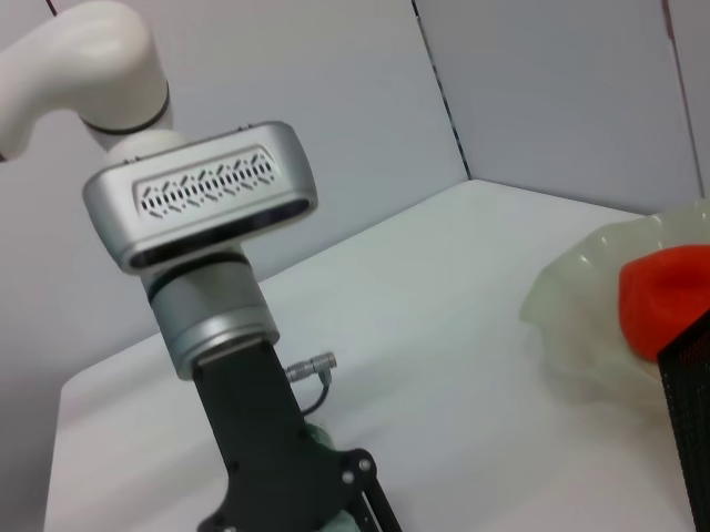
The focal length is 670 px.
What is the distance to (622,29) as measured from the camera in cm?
57.0

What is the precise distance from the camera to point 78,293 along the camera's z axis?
0.823 meters

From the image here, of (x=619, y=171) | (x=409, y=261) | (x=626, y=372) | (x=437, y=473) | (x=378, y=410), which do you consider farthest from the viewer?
(x=409, y=261)

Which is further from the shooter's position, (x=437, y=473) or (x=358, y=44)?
(x=358, y=44)

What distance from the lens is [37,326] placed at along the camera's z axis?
2.677 ft

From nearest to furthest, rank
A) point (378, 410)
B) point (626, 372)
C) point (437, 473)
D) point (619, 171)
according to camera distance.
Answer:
point (626, 372), point (437, 473), point (378, 410), point (619, 171)

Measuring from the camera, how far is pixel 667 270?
42.8cm

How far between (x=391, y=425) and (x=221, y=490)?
13.6 centimetres

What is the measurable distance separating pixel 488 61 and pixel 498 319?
13.40 inches

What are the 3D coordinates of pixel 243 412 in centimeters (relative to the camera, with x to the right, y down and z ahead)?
(-5.7, 6.9, 32.0)

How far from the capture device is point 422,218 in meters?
0.878

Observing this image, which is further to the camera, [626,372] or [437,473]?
[437,473]

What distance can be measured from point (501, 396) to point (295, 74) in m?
0.514

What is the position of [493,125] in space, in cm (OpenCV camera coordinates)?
(16.0, -17.4, 82.5)

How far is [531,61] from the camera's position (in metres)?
0.698

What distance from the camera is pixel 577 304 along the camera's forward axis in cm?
48.6

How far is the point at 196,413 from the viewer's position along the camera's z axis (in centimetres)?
62.6

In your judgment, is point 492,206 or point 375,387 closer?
point 375,387

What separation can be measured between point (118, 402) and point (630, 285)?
0.524 metres

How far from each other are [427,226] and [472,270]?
17.4cm

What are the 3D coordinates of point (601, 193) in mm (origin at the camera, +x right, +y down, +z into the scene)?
(247, -77, 699)

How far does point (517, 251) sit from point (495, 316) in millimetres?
127

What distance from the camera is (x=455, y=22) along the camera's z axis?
79.4cm
